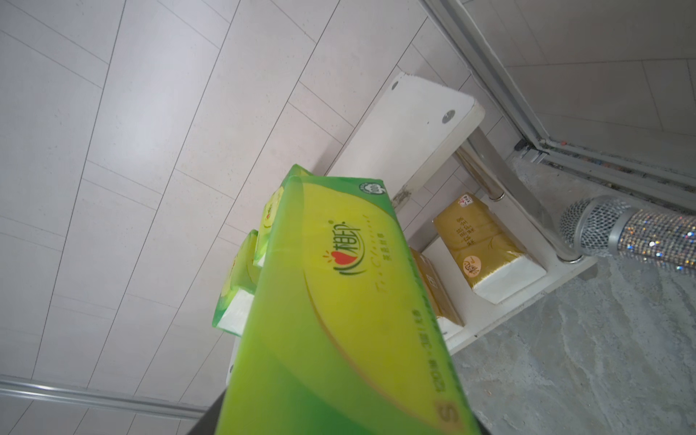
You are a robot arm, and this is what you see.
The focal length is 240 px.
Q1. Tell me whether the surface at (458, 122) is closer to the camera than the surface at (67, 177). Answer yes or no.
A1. yes

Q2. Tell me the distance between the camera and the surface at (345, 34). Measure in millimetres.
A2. about 407 mm

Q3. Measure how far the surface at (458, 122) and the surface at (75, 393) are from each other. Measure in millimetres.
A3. about 1147 mm

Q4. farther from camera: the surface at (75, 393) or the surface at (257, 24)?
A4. the surface at (75, 393)

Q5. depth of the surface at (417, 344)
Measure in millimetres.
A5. about 73 mm

